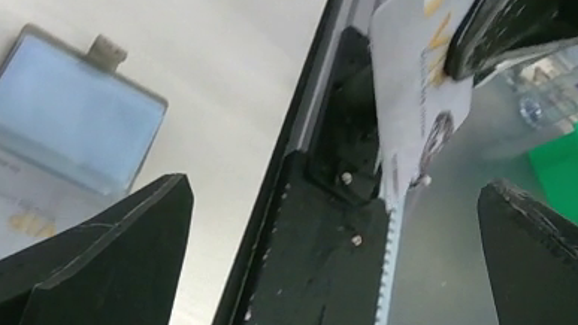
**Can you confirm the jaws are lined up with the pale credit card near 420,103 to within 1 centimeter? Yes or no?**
no

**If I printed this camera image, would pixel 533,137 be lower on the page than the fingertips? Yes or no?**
no

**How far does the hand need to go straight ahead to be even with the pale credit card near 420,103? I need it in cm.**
around 3.8 centimeters

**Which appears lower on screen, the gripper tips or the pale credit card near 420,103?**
the gripper tips

